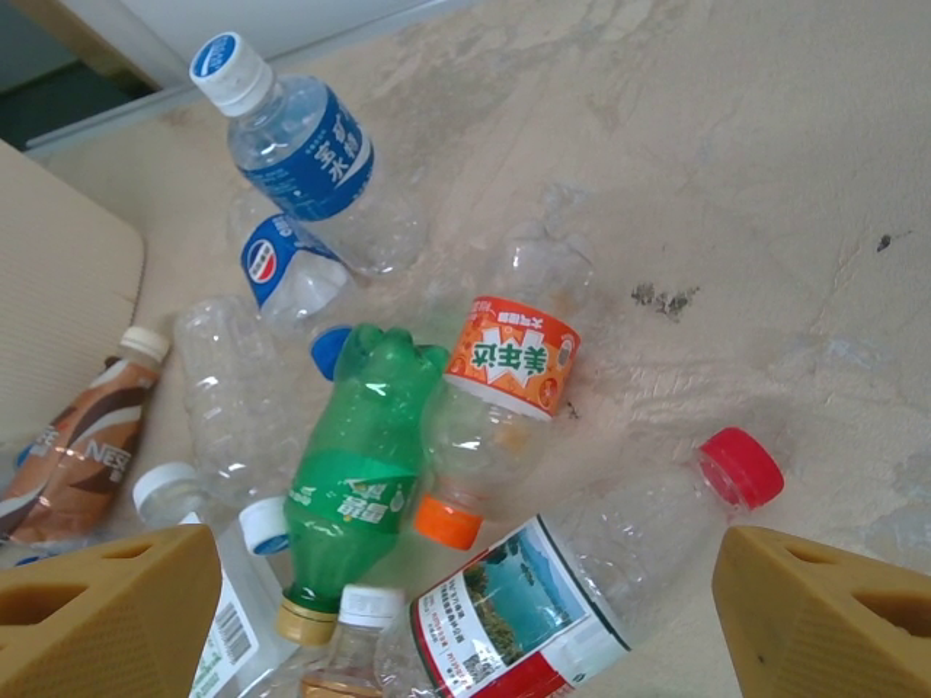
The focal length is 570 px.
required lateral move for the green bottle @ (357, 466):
left
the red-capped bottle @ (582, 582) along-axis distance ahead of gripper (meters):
0.078
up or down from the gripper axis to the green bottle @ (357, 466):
down
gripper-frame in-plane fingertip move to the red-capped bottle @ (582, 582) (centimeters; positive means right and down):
4.2, 9.7
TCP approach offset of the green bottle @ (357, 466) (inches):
6.0
